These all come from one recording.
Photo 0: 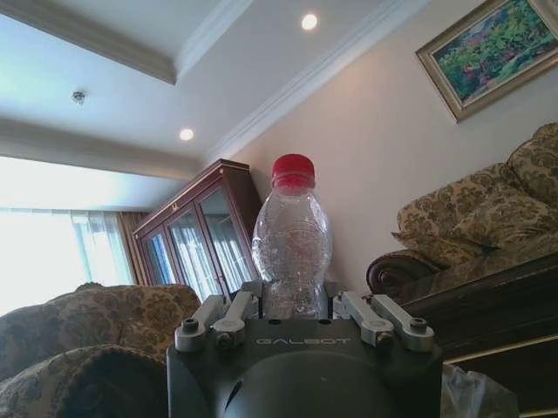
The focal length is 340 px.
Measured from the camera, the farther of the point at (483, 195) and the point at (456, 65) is the point at (456, 65).
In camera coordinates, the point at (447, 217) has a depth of 7.0ft.
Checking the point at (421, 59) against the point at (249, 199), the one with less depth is the point at (421, 59).
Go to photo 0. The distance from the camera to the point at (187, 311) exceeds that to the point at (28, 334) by 1.9ft.
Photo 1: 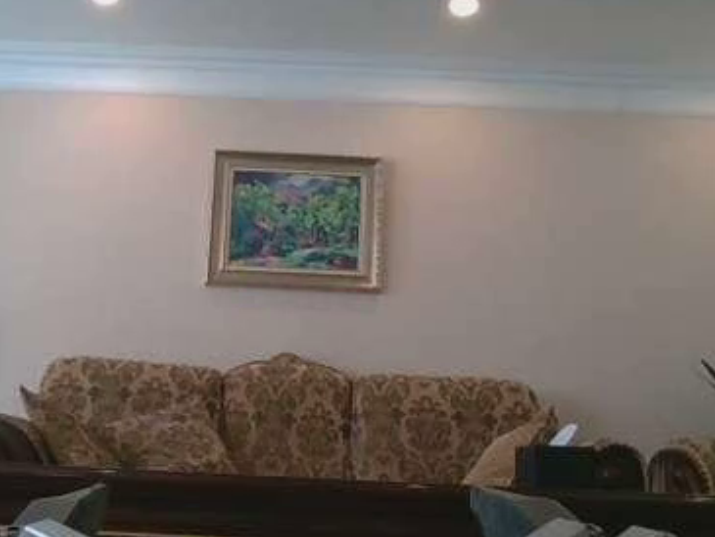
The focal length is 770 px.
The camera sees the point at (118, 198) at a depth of 11.5ft.
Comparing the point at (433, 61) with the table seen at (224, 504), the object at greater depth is the point at (433, 61).
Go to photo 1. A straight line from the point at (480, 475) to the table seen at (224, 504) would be 5.4ft long.
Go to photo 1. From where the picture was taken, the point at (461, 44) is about 12.2ft away.
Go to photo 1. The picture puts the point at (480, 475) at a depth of 8.9ft.
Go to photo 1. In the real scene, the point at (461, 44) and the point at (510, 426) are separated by 5.8ft, point to point.
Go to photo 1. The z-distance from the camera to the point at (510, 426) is 10.2ft.
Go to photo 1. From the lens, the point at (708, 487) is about 7.1ft away.
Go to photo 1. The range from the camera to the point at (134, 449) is 8.7ft.
